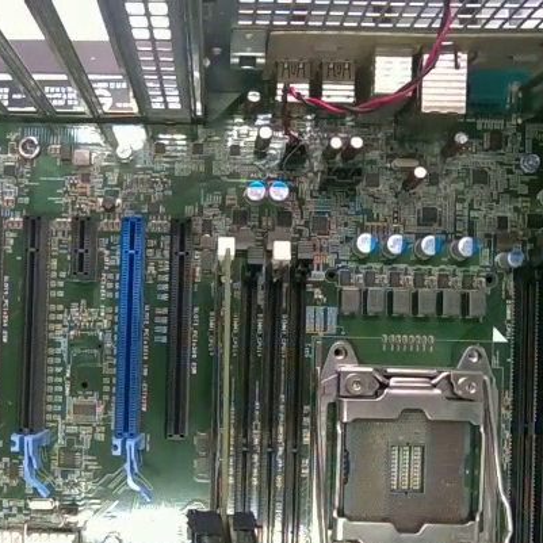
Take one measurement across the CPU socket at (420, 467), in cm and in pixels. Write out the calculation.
Actual size ≈ 7.7 cm
Endpoints: (314, 462), (500, 471)
Size in the image = √((500 - 314)² + (471 - 462)²) = 186 px
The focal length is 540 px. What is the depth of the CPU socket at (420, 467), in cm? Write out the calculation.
Depth = focal length · actual size / size in the image = 540 · 7.7 / 186 = 22.4 cm
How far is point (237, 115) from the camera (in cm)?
22.6
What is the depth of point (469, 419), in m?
0.215
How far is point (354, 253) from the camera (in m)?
0.223
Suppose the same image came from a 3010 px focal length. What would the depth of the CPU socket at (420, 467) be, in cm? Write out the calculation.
Depth = focal length · actual size / size in the image = 3010 · 7.7 / 186 = 124.6 cm
